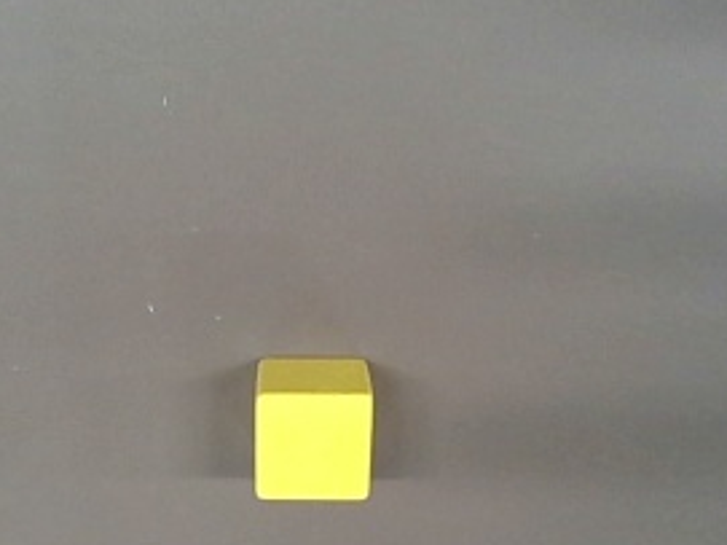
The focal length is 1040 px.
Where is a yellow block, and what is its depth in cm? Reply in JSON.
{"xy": [315, 401], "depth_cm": 43.4}
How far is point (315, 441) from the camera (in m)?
0.44
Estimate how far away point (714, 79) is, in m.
0.43
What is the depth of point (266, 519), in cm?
51.0
